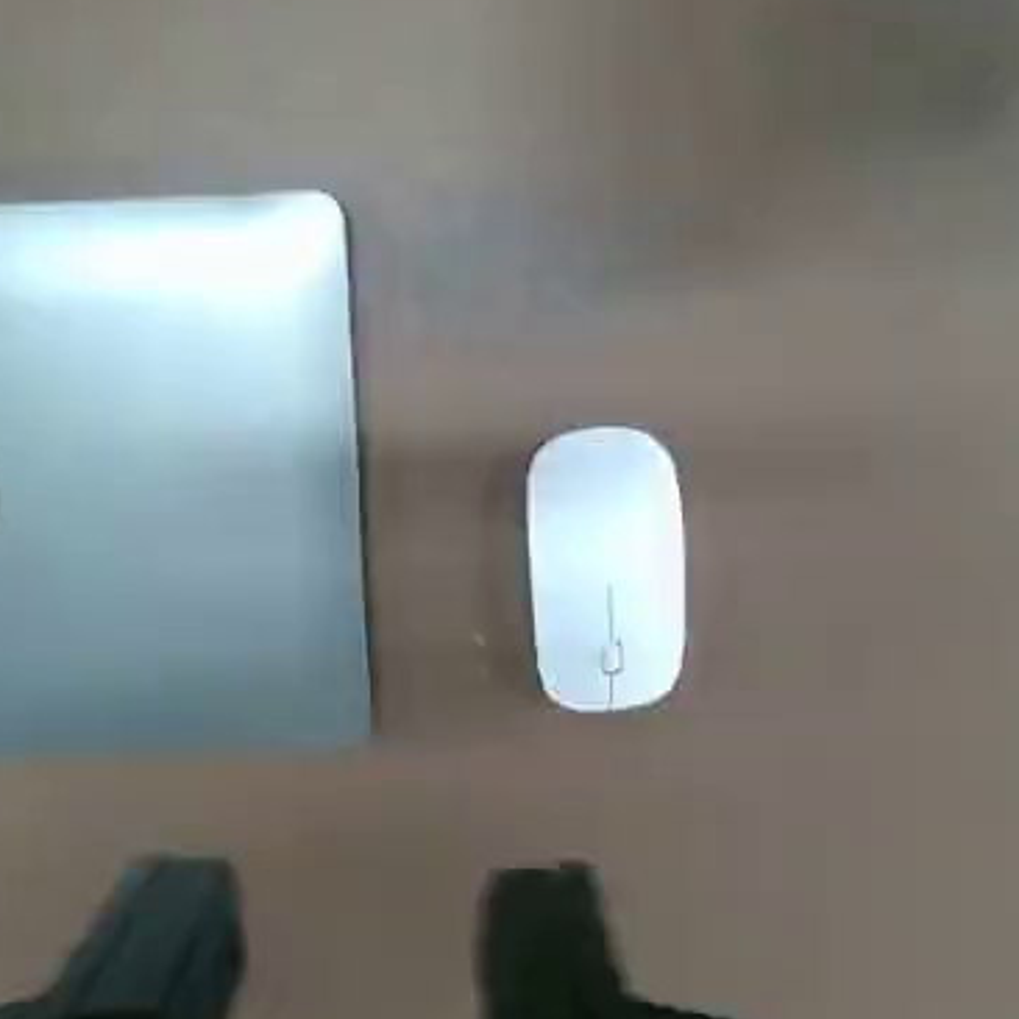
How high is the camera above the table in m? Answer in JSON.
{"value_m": 0.412}

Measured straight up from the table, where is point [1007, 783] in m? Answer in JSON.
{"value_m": 0.000}

